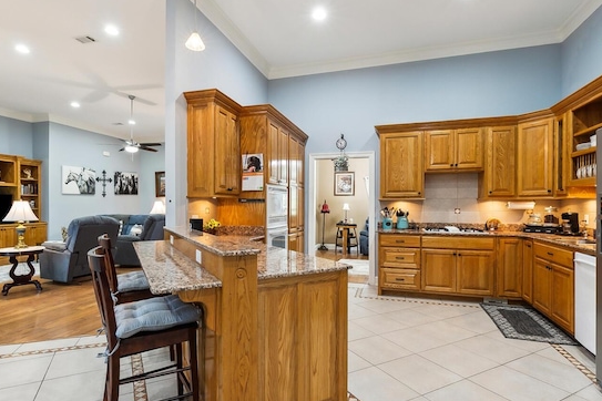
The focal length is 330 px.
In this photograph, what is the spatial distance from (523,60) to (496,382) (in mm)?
4567

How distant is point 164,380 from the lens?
92.9 inches

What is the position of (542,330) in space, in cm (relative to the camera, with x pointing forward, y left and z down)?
(347, -246, 133)

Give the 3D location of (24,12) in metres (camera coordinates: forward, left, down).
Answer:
(3.93, 3.42, -2.33)

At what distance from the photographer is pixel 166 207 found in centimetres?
354

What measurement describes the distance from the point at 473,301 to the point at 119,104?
25.8ft

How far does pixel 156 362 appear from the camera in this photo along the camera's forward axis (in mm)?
2625

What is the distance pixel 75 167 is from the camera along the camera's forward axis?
8.38 metres

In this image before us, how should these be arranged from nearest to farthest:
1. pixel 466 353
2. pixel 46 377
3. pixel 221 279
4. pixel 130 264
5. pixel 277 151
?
1. pixel 221 279
2. pixel 46 377
3. pixel 466 353
4. pixel 277 151
5. pixel 130 264

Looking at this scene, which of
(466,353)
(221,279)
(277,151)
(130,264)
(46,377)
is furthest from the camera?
(130,264)

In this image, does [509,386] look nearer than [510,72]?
Yes

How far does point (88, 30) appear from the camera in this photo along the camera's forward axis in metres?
4.38

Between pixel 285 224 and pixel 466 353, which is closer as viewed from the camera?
pixel 466 353

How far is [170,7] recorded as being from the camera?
136 inches

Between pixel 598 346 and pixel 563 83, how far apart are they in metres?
3.85

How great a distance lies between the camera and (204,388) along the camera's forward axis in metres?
1.83

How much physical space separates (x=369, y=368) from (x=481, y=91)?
4444 mm

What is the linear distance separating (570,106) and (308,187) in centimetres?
359

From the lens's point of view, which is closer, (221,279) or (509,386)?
(221,279)

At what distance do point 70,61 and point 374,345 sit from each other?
6132 millimetres

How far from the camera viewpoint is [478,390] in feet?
7.66

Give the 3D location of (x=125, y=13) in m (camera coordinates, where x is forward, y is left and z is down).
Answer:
(4.03, 2.20, -2.34)

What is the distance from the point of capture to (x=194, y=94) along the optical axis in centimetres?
351
